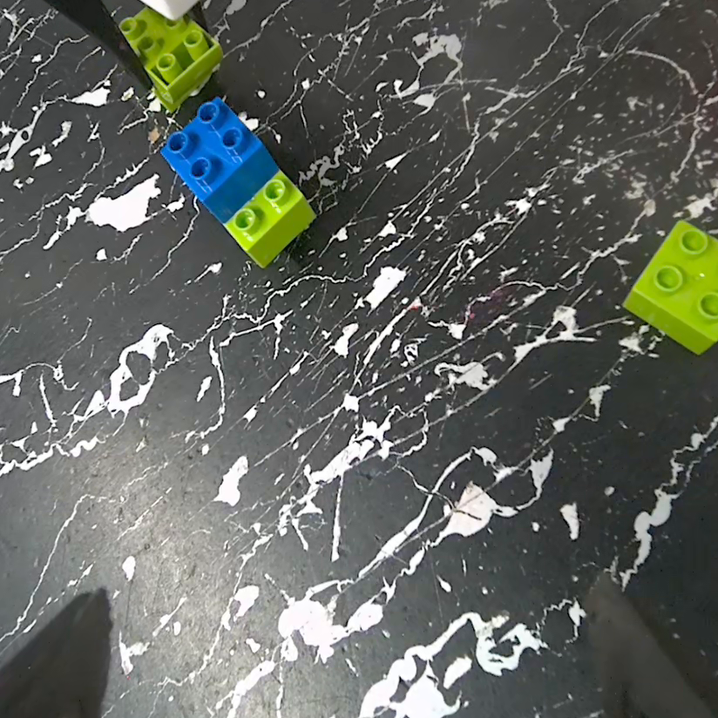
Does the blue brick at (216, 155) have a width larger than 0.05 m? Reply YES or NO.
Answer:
NO
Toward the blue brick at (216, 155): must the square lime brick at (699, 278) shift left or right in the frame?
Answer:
Left
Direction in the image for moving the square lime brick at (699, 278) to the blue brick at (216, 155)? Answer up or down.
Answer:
Up
